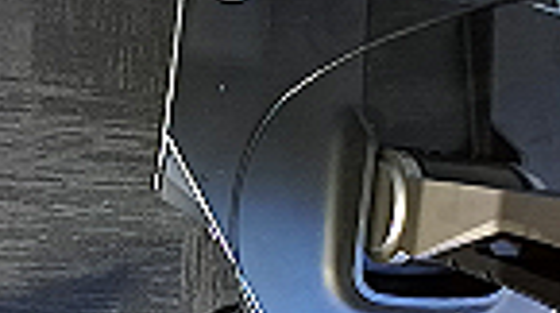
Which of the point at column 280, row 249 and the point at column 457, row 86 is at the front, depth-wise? point at column 280, row 249
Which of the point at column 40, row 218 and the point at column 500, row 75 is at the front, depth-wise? point at column 500, row 75
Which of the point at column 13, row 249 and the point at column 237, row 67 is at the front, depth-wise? point at column 237, row 67
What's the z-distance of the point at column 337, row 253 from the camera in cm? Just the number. 39.3
